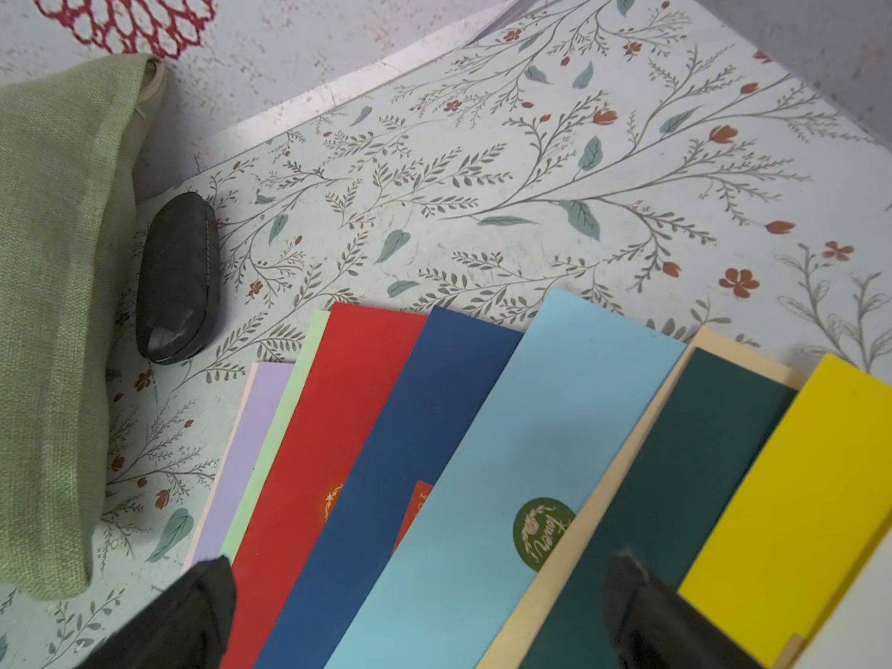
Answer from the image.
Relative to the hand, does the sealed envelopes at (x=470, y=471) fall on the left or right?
right
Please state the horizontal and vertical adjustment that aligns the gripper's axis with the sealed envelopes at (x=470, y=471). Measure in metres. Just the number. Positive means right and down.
0.026, 0.057
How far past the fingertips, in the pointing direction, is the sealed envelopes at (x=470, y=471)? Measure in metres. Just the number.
0.102
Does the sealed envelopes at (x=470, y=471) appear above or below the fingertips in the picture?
above
